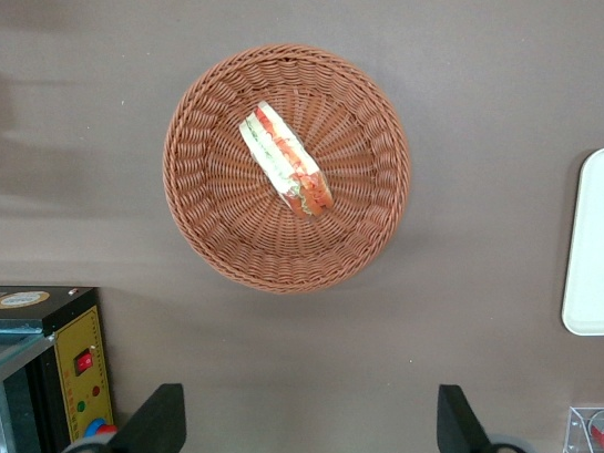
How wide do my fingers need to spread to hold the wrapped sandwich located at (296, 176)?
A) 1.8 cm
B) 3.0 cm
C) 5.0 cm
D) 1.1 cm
C) 5.0 cm
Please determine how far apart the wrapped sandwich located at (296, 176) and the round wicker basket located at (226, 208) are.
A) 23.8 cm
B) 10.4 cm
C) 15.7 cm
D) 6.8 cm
C) 15.7 cm
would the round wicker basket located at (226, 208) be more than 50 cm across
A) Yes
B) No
B) No
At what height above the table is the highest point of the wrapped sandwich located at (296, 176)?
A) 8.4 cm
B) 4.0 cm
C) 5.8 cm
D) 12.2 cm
D) 12.2 cm
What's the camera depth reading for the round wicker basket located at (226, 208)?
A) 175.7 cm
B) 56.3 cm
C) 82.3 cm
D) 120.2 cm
B) 56.3 cm
